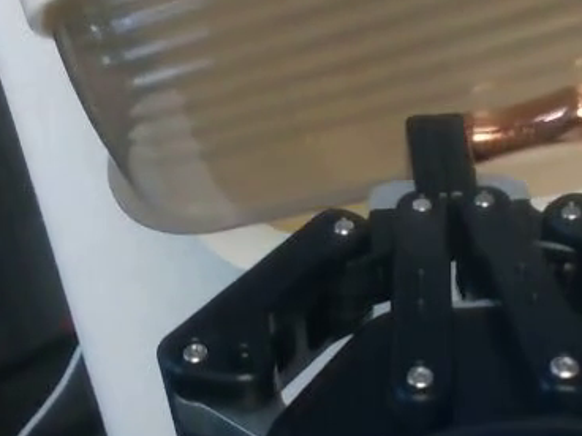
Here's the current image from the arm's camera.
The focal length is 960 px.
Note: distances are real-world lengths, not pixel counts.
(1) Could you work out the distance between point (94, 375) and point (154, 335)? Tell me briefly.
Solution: The distance separating point (94, 375) and point (154, 335) is roughly 0.058 m.
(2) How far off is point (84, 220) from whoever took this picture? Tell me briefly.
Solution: The distance from the camera to point (84, 220) is 0.612 m.
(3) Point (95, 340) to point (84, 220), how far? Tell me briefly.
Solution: Going straight from point (95, 340) to point (84, 220) covers 0.080 m.
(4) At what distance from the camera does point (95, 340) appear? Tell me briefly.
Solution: Measured from the camera, point (95, 340) is 0.628 m away.
